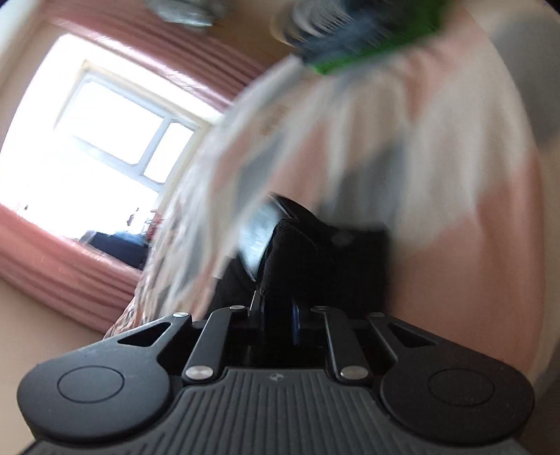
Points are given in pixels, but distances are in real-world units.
How far does the point at x=306, y=139 sit from the point at x=104, y=240? Reply in plain English. A straight line from the point at x=104, y=240 to the point at x=306, y=139 would be 74.6 inches long.
Next: the point at x=306, y=139 or the point at x=142, y=308, which is closer to the camera? Reply in plain English. Between the point at x=306, y=139 and the point at x=142, y=308, the one that comes first in depth is the point at x=306, y=139.
The point at x=436, y=390 and the point at x=433, y=308: which of them is farther from the lens? Reply in plain English. Between the point at x=436, y=390 and the point at x=433, y=308, the object deeper in the scene is the point at x=433, y=308.
Can you tell how far the point at x=425, y=268 is from the camera? Reply in plain English. Seen from the camera, the point at x=425, y=268 lies at a depth of 5.6 inches.
